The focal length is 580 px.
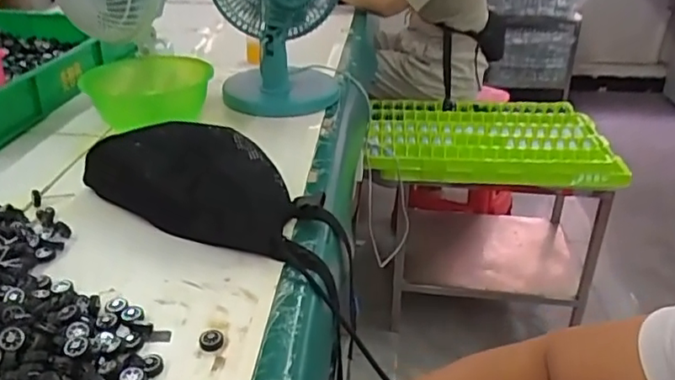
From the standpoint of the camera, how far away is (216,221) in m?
0.62

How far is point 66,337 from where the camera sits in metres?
0.46

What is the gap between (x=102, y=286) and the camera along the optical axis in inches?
22.14

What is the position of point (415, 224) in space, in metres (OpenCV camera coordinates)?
(0.241, 0.108, 1.804)

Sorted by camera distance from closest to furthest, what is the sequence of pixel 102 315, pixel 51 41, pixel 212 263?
pixel 102 315
pixel 212 263
pixel 51 41

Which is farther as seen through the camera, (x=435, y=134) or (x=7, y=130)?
(x=435, y=134)

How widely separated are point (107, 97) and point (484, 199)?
133.8cm

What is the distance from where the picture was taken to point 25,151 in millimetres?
832

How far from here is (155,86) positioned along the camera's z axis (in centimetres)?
94.7

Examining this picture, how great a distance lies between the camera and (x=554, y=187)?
1.44 metres

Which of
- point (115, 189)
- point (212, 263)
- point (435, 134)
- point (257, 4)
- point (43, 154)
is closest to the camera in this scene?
point (212, 263)

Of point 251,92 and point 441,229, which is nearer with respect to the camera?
point 251,92

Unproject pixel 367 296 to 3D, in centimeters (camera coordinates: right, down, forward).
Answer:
(8.7, 31.1, 170.0)

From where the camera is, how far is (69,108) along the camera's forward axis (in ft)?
2.76

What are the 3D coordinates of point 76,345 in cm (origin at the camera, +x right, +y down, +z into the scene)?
(-19.8, 11.8, 44.2)

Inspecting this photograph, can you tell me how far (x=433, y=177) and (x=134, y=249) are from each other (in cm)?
91.3

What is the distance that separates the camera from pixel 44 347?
0.43 meters

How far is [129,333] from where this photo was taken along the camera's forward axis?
1.611 feet

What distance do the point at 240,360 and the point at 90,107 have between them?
527 millimetres

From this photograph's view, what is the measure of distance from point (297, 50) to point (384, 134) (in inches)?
20.84

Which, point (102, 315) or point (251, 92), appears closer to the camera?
point (102, 315)

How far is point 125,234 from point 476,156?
984 mm

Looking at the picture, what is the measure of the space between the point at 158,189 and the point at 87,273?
0.363ft
